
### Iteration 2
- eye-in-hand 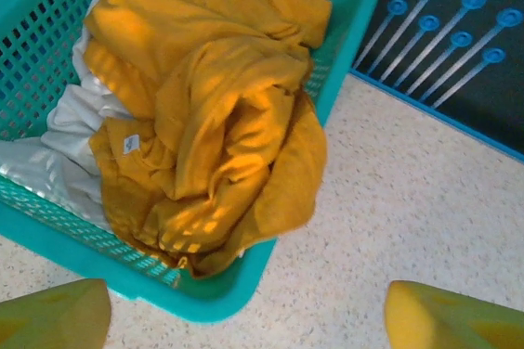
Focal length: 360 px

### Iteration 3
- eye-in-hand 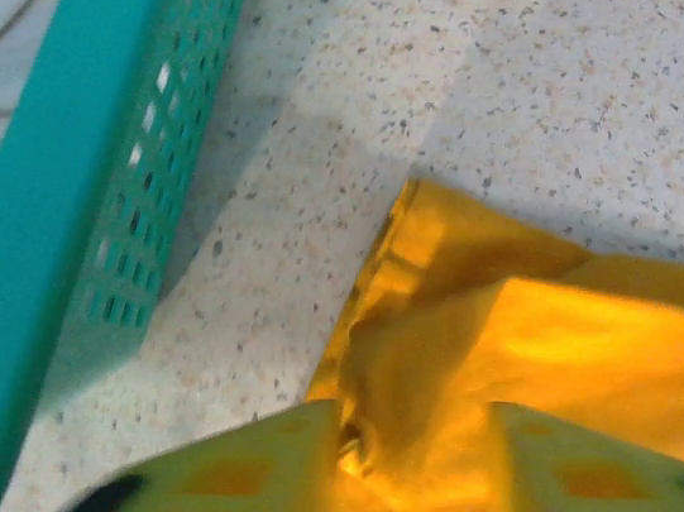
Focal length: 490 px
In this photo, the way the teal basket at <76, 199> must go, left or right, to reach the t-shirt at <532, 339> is right.
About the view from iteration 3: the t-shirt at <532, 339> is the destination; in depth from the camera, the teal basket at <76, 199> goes farther
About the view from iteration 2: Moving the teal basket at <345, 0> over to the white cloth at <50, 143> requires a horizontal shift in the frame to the left.
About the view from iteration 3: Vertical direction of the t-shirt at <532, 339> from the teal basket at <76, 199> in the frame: down
